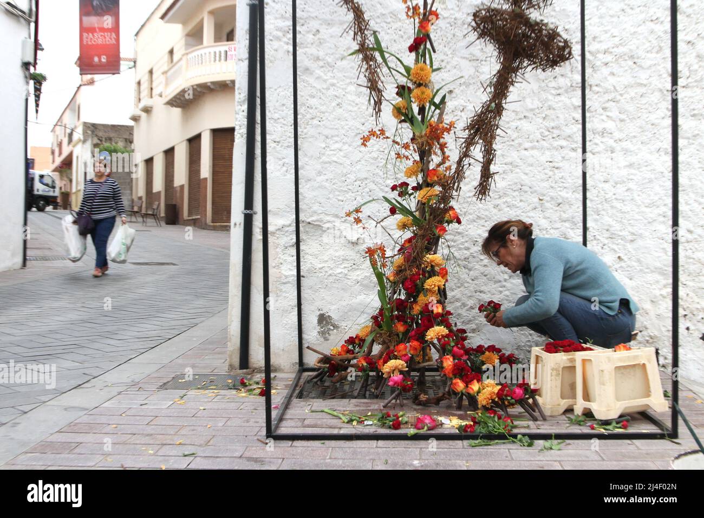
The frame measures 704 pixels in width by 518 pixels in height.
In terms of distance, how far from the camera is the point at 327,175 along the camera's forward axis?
168 inches

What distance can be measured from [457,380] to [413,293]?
0.57m

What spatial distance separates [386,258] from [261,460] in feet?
4.81

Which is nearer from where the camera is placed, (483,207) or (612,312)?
(612,312)

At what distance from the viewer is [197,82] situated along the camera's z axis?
1992 centimetres

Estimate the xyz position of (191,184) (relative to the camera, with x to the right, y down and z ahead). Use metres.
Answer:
(-5.88, -2.74, 22.38)

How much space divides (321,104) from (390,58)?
0.57 metres

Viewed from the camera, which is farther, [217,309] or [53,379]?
[217,309]

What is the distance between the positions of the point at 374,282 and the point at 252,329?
36.8 inches

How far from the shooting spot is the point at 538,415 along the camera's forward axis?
10.5 ft

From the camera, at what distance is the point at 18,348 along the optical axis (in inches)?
185

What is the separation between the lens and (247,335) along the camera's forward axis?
14.1 feet

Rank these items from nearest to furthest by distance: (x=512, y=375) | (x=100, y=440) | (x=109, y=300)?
(x=100, y=440)
(x=512, y=375)
(x=109, y=300)

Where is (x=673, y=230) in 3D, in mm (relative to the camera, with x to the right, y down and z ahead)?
(1446, -130, 2736)

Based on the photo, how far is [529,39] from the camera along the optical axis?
3.36 m

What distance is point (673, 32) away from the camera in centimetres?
284

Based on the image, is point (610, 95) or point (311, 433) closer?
point (311, 433)

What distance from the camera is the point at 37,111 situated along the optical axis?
645 inches

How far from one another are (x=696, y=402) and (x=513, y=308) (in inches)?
48.2

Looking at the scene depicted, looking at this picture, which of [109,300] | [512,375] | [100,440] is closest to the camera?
[100,440]

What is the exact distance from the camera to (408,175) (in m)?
3.46

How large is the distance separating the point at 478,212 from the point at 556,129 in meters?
0.78

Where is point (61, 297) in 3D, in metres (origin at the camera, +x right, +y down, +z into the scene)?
(-3.30, 0.43, 6.91)
